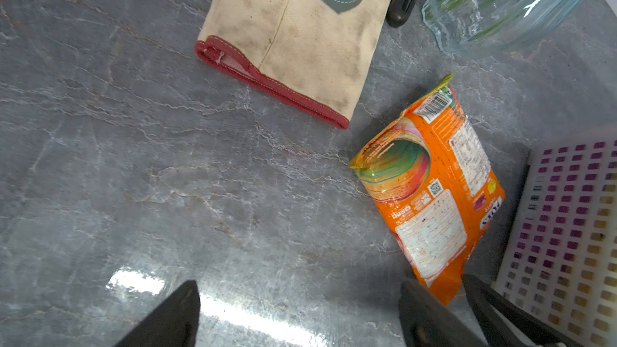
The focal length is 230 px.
(1) Of the two sideways gaps around the orange bag @ (422, 168), is the gap to the left border the larger one?
a) no
b) yes
Solution: b
(2) If the camera pans left, will the orange bag @ (422, 168) drift toward the middle of the frame?
a) no
b) yes
Solution: a
